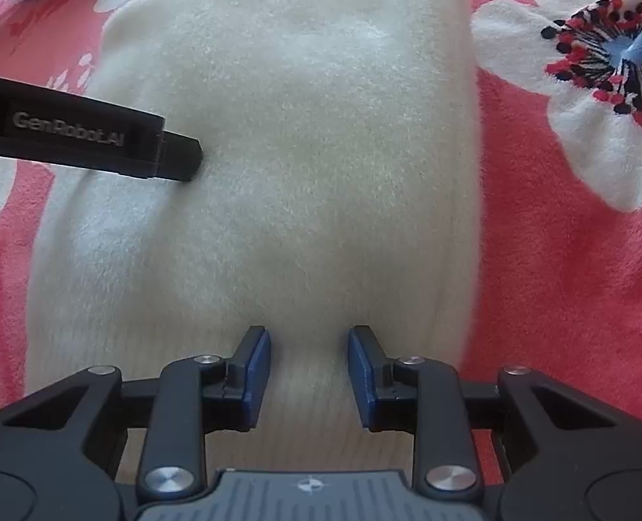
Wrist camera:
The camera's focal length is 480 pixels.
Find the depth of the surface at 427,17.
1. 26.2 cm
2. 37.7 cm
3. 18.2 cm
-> 3
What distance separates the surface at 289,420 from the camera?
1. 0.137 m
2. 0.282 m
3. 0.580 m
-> 1
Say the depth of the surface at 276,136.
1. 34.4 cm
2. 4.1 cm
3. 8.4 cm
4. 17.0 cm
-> 4
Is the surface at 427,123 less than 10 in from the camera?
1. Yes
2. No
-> 1
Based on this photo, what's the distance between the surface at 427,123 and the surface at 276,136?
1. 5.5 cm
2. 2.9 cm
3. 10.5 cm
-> 1
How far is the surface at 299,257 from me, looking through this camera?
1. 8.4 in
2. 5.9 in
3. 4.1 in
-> 2
